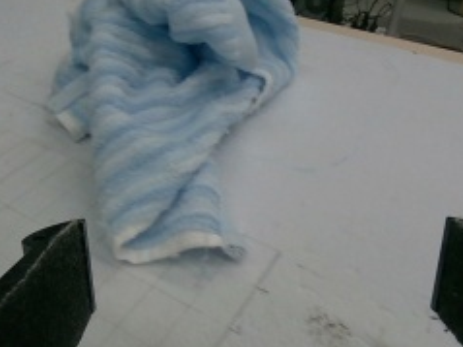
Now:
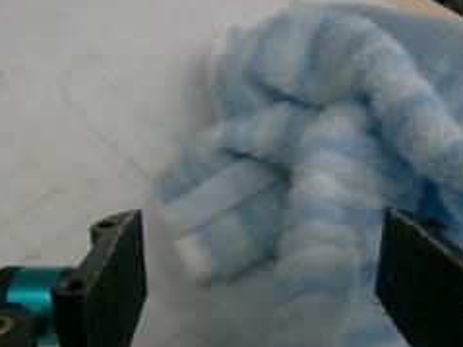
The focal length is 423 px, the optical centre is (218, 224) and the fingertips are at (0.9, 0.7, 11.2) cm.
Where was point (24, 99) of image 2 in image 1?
out of view
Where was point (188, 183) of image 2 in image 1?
[59, 87]
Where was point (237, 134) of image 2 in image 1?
[80, 55]
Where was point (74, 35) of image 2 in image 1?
out of view
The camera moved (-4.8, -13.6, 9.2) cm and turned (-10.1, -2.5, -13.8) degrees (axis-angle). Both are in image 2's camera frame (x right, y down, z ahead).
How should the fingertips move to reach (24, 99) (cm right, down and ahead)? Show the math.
In image 1: out of view, so can't triangulate
Depth by eye ≈ 20.1 cm
Right of the camera = (x - centre x) × depth / focal length = (24 - 218) × 20.1 / 423 = -9.2 cm
Down from the camera = (y - centre y) × depth / focal length = (99 - 224) × 20.1 / 423 = -5.9 cm
Offset = (right, down, depth) - fingertips = (-9.2, -5.9, 20.1) - (0.9, 0.7, 11.2) = (-10.1, -6.6, 8.9) cm
Would closing now pinch that exact spot? no
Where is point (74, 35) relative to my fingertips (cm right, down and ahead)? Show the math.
In image 1: out of view, so can't triangulate
Depth by eye ≈ 23.3 cm
Right of the camera = (x - centre x) × depth / focal length = (74 - 218) × 23.3 / 423 = -7.9 cm
Down from the camera = (y - centre y) × depth / focal length = (35 - 224) × 23.3 / 423 = -10.4 cm
Offset = (right, down, depth) - fingertips = (-7.9, -10.4, 23.3) - (0.9, 0.7, 11.2) = (-8.8, -11.1, 12.1) cm
Would closing now pinch that exact spot? no
